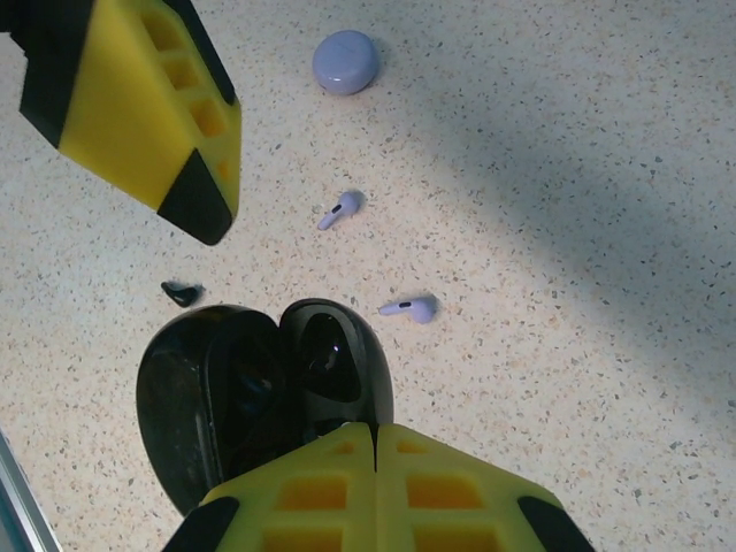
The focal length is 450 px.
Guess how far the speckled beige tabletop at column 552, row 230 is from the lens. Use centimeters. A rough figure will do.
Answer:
~28 cm
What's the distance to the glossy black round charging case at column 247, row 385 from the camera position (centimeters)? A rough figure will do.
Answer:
~9 cm
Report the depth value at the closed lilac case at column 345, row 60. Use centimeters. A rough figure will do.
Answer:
~32 cm
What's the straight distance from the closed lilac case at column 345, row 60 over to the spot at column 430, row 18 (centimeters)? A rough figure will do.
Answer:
~8 cm
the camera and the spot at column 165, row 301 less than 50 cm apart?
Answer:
yep
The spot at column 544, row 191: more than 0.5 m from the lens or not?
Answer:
nope
